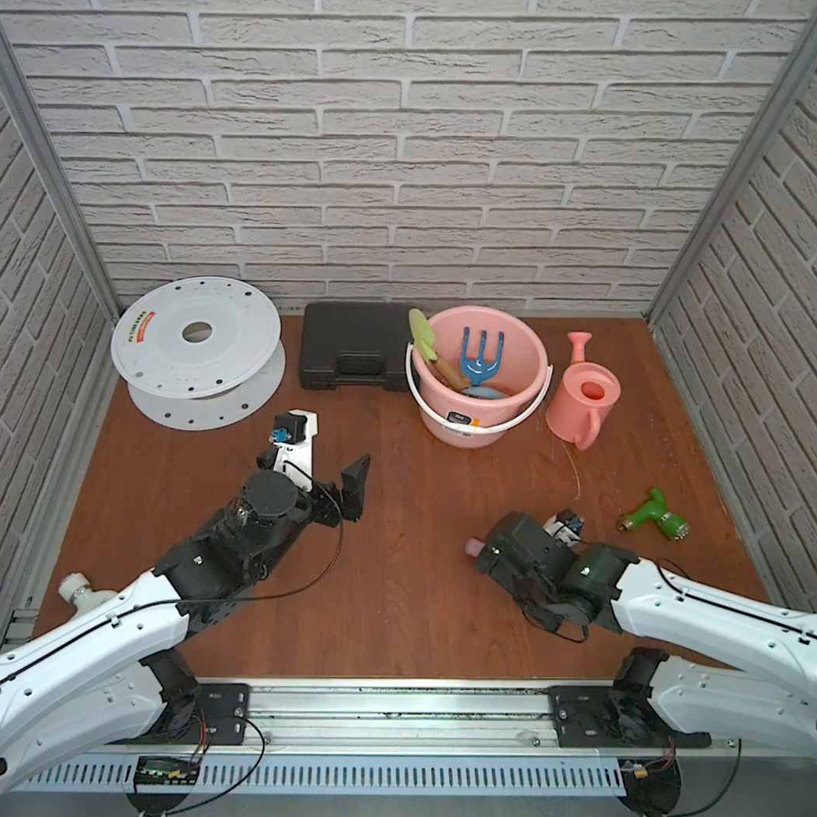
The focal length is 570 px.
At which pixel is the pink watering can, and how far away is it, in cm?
(584, 394), 95.1 cm
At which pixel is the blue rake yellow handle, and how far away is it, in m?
(480, 369), 1.006 m
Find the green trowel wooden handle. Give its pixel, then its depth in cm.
(420, 329), 94.7 cm
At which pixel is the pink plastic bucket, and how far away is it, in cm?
(489, 367), 101.0 cm
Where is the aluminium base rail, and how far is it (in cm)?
(301, 736), 74.5 cm
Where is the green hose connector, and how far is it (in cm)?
(655, 509), 92.9 cm
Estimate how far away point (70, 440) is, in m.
1.078
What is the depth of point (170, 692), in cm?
64.0
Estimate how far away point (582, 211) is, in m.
1.079
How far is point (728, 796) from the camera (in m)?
0.701
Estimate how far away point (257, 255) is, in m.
1.155
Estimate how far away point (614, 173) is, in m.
1.008
